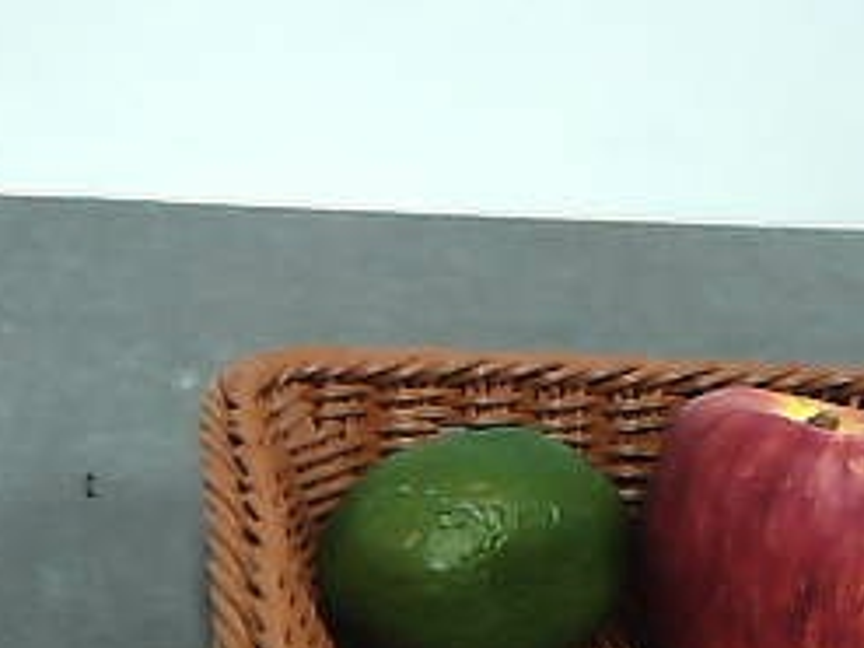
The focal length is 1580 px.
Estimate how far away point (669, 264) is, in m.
0.705
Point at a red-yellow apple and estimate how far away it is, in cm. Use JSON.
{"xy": [802, 520], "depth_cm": 33.7}
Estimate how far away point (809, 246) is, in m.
0.741
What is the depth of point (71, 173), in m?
0.726
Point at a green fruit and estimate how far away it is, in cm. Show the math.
Position in the image: (477, 548)
Endpoints: (320, 556), (624, 556)
Span in the image = 624 - 320 = 304 px
True span: about 7.0 cm
Distance from the camera = focal length * true span / span in the image = 1580 * 7.0 / 304 = 36.4 cm
